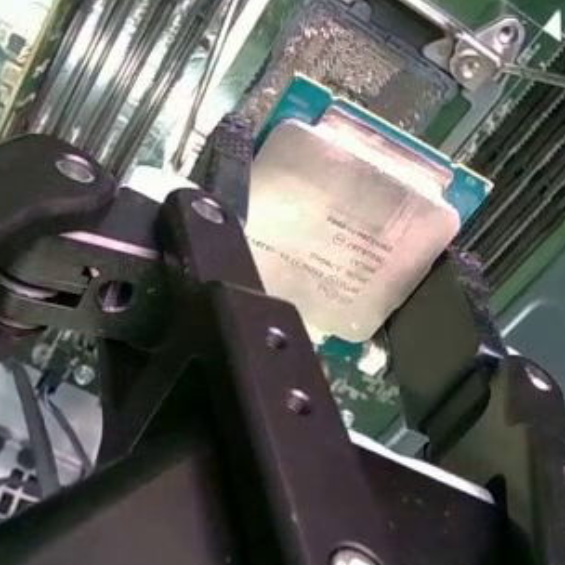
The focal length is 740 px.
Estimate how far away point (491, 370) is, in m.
0.126
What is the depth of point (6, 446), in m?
0.319
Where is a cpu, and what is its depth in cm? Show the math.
Pixel: (359, 231)
Opposite edges: (251, 168), (429, 273)
Size in the image = √((429 - 251)² + (273 - 168)²) = 207 px
Actual size ≈ 4.2 cm
Distance = focal length × actual size / size in the image = 740 × 4.2 / 207 = 15.0 cm
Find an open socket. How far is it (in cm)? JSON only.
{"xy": [339, 41], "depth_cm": 20.6}
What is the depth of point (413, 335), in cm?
14.8
